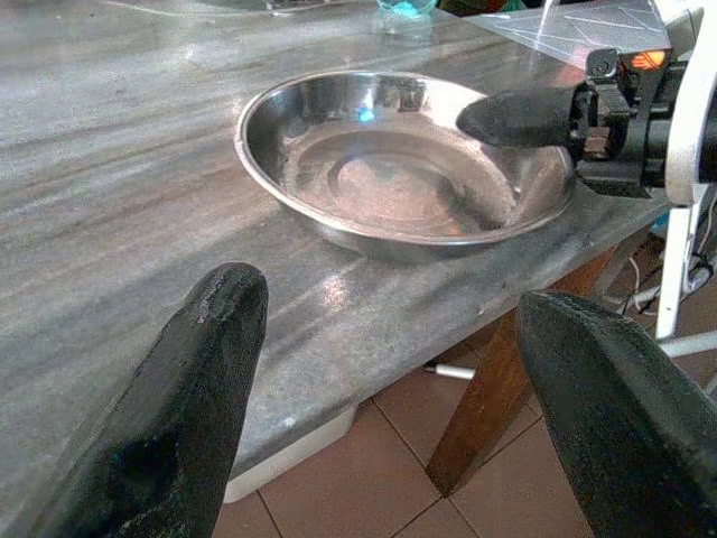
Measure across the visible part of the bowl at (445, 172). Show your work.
True span: about 15.6 cm
Endpoints: (236, 139), (571, 193)
Span in the image = sqrt((571 - 236)^2 + (193 - 139)^2) = 339 px
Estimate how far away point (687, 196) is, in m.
0.198
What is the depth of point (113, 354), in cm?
15.4
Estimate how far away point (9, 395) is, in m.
0.141
